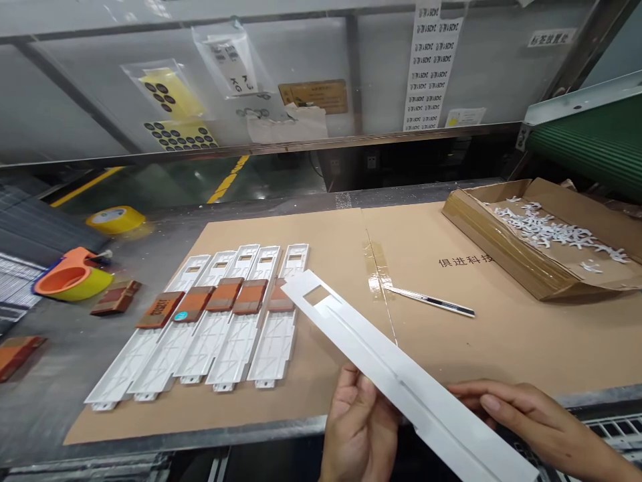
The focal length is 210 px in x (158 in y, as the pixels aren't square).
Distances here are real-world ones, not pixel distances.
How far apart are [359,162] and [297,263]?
26.49 inches

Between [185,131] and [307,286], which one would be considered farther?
[185,131]

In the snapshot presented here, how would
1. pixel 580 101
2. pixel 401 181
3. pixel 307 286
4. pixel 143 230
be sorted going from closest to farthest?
1. pixel 307 286
2. pixel 580 101
3. pixel 143 230
4. pixel 401 181

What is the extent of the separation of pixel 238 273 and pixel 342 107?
1.827ft

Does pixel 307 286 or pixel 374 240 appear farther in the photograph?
pixel 374 240

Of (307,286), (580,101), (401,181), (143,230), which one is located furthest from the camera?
(401,181)

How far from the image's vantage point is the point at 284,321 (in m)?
0.385

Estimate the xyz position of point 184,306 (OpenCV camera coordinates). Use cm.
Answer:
(-24.2, 15.9, 44.1)

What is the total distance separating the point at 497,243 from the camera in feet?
1.221

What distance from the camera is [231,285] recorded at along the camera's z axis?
0.454 meters

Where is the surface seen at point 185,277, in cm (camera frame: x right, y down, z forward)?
(-28.9, 10.6, 52.8)

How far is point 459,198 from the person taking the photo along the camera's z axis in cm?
45.0

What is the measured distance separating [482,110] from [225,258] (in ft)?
2.566

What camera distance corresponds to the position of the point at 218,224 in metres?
0.685

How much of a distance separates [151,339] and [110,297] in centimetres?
17.9

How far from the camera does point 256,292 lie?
0.429 m

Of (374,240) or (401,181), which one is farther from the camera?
(401,181)

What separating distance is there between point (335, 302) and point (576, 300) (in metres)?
0.426

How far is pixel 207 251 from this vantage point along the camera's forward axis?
1.910 ft

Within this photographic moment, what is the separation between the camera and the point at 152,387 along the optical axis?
14.18 inches

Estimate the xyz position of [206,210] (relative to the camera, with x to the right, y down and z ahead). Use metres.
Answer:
(-0.354, -0.130, 0.758)

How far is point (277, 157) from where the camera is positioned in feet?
7.858

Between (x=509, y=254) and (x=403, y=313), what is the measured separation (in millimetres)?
254
